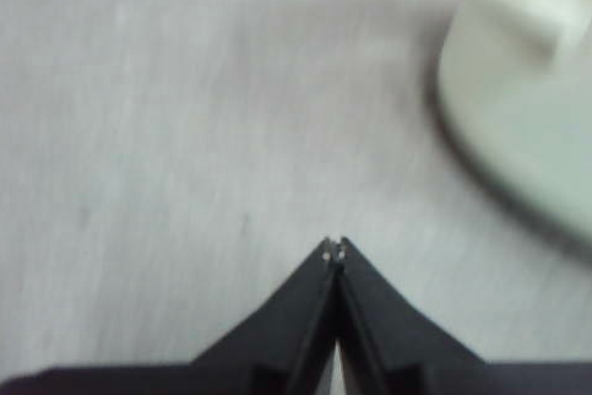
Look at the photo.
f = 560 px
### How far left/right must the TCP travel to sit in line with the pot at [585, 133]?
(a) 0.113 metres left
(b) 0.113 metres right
(b)

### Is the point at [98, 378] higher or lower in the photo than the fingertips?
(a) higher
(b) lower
(b)

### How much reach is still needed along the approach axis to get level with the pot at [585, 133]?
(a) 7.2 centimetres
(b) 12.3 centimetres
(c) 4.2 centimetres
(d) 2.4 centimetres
(b)

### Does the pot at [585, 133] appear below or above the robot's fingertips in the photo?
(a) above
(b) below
(a)

